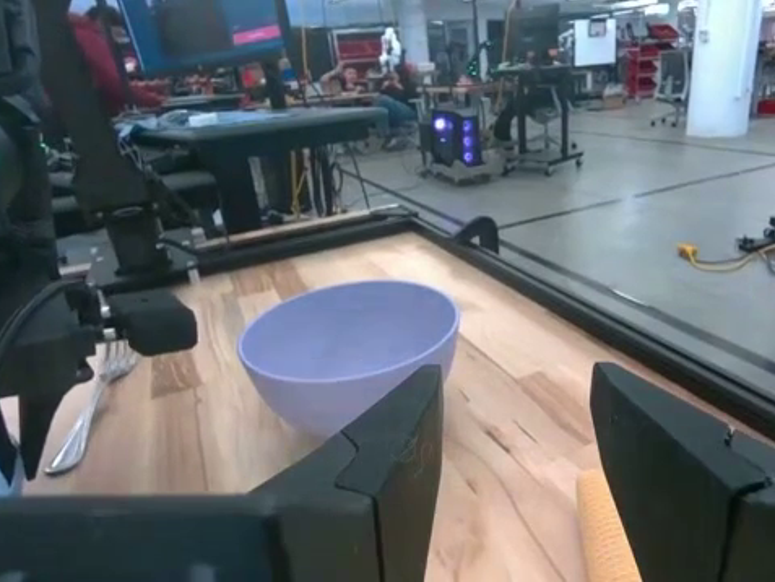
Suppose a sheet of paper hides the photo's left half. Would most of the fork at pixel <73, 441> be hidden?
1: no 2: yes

2: yes

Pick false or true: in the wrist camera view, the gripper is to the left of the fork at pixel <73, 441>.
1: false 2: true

1: false

